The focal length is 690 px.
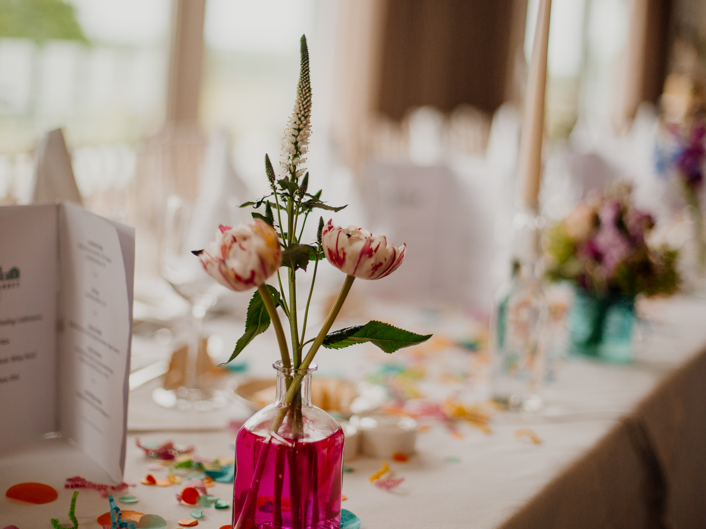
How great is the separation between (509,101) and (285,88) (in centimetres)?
217

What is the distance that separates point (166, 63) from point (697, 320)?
3270 millimetres

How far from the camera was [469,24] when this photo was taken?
220 inches

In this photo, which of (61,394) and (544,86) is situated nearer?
(61,394)

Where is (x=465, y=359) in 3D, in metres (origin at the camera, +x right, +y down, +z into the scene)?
(0.21, 0.18, 1.29)

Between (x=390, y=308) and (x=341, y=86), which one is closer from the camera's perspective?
(x=390, y=308)

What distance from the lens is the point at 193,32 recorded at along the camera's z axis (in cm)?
399

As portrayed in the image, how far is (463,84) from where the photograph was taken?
5.68 metres

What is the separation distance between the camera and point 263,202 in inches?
23.1

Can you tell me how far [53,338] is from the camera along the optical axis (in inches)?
31.9

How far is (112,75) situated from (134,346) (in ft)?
9.82

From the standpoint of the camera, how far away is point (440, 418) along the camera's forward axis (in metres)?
1.00

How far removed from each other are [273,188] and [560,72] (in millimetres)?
7208

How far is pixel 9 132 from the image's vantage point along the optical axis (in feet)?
10.8

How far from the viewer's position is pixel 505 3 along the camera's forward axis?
5727mm

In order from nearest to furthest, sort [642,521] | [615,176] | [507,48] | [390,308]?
[642,521], [390,308], [615,176], [507,48]

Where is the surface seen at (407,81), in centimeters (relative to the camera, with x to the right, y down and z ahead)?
(42, -140, 527)

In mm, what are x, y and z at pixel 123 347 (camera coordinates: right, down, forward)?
(-235, 85, 711)

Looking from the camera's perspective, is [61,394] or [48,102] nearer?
[61,394]

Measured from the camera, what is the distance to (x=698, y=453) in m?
1.29

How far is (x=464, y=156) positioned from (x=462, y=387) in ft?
9.74

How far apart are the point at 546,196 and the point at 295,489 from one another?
2167 millimetres

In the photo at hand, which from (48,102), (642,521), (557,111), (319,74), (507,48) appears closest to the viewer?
(642,521)
